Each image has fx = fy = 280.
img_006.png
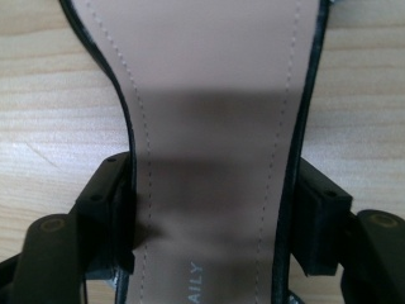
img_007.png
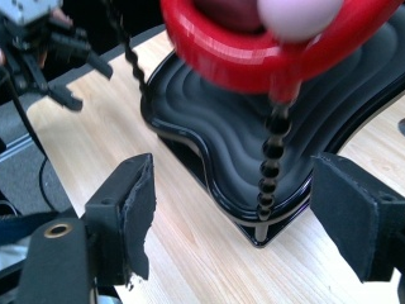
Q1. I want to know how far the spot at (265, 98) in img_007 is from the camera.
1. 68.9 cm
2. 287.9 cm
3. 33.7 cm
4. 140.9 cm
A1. 3. 33.7 cm

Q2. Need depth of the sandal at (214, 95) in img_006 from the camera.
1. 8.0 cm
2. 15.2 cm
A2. 1. 8.0 cm

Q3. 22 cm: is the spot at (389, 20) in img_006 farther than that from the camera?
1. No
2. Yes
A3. 1. No

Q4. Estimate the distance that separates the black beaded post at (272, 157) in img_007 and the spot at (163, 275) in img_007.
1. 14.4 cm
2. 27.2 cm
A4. 2. 27.2 cm

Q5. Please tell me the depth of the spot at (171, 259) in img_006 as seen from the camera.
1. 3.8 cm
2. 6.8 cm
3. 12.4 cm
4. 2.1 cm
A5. 2. 6.8 cm

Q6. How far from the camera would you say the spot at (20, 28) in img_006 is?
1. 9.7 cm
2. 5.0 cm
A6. 1. 9.7 cm

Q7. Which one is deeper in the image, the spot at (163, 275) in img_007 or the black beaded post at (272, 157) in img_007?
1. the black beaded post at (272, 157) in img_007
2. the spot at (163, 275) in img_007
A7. 2. the spot at (163, 275) in img_007

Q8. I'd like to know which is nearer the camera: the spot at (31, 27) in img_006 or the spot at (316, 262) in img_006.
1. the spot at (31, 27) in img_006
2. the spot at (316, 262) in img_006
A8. 2. the spot at (316, 262) in img_006

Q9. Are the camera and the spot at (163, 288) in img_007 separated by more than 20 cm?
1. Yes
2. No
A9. 1. Yes

